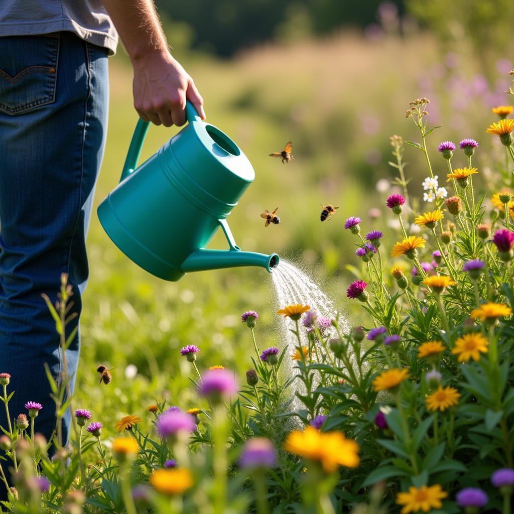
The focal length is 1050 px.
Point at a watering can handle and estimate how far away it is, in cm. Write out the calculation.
Pixel: (141, 136)
Edge pixels: (120, 178), (191, 104)
Size in the image = √((191 - 120)² + (178 - 104)²) = 103 px
Physical size ≈ 16.3 cm
Distance from the camera = focal length · physical size / size in the image = 1050 · 16.3 / 103 = 166.2 cm
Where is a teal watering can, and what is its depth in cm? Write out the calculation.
Pixel: (179, 202)
Edge pixels: (155, 275), (208, 124)
Size in the image = √((208 - 155)² + (275 - 124)²) = 160 px
Physical size ≈ 23.2 cm
Distance from the camera = focal length · physical size / size in the image = 1050 · 23.2 / 160 = 152.2 cm
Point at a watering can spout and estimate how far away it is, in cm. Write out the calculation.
Pixel: (227, 259)
Edge pixels: (183, 262), (278, 258)
Size in the image = √((278 - 183)² + (262 - 258)²) = 95 px
Physical size ≈ 13.4 cm
Distance from the camera = focal length · physical size / size in the image = 1050 · 13.4 / 95 = 148.1 cm
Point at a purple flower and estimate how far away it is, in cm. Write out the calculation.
Pixel: (174, 423)
Edge pixels: (155, 425), (194, 422)
Size in the image = √((194 - 155)² + (425 - 422)²) = 39 px
Physical size ≈ 3.7 cm
Distance from the camera = focal length · physical size / size in the image = 1050 · 3.7 / 39 = 99.6 cm
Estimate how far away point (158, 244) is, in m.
1.529
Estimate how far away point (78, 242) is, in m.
1.598
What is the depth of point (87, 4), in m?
1.557
